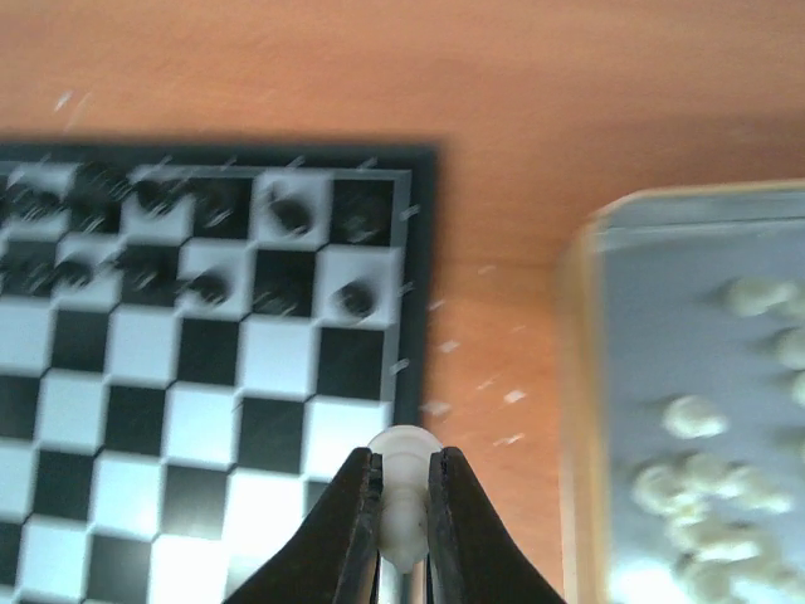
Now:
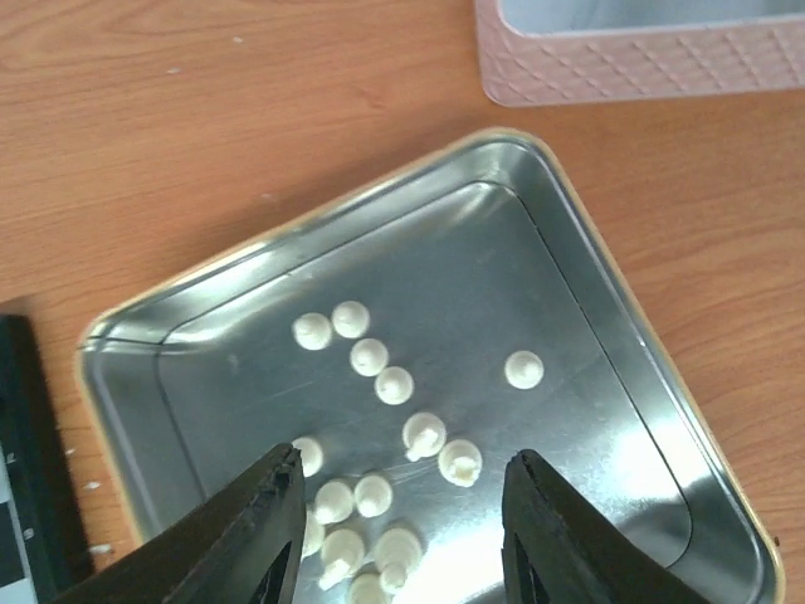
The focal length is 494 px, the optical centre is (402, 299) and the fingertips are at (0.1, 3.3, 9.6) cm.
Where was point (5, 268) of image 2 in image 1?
[433, 102]
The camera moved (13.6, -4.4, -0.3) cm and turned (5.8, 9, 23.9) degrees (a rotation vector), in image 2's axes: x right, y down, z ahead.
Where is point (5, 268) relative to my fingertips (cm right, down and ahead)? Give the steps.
In image 1: (433, 102)
Lens distortion: small
Without the rotation = (433, 102) rotated by (-5.8, -9, -23.9) degrees = (287, 174)
Parallax in x = 287 - 5 = 282 px
Pixels from centre = 287 - 402 = -115 px
Depth = (focal length * move right - pixels from centre * move ahead) / parallax = (494 * 13.6 - (-115) * (-0.3)) / 282 = (6718.4 - 34.5) / 282 = 6683.9 / 282 = 23.7 cm
Right of the camera ~ -19.3 cm
Down from the camera ~ -1.5 cm
Offset = (right, down, depth) - fingertips = (-19.3, -1.5, 23.7) - (0.1, 3.3, 9.6) = (-19.4, -4.8, 14.1) cm
Between the fingers? no
